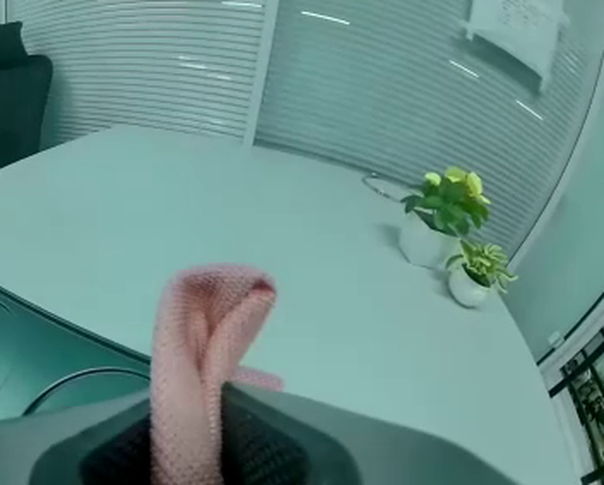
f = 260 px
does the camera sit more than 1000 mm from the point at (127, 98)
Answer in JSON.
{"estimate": false}
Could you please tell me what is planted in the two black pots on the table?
The pots are actually white, and they hold leafy green plants.
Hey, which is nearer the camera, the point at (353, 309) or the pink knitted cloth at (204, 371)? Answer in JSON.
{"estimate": "pink knitted cloth at (204, 371)"}
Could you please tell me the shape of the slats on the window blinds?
Long, thin horizontal strips.
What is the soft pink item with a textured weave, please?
It is a piece of cloth, folded over and held up by the gripper.
